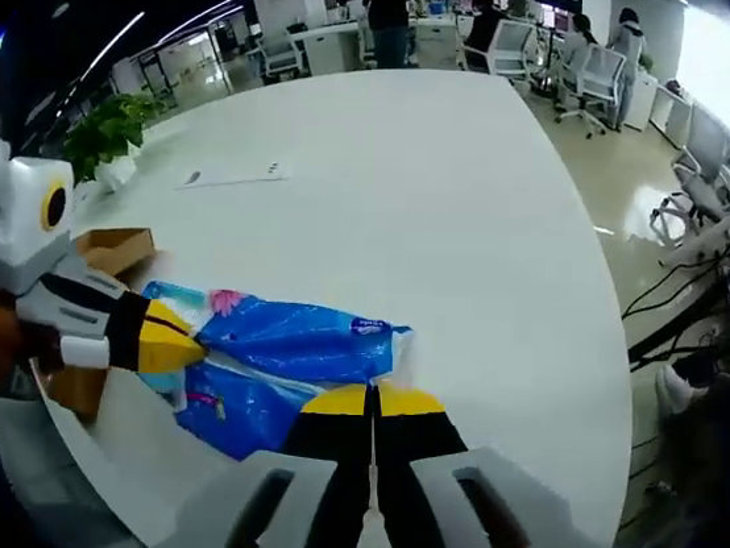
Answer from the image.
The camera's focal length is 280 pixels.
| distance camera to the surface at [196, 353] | 140mm |
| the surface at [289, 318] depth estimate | 137mm |
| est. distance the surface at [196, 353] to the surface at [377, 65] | 2869mm |
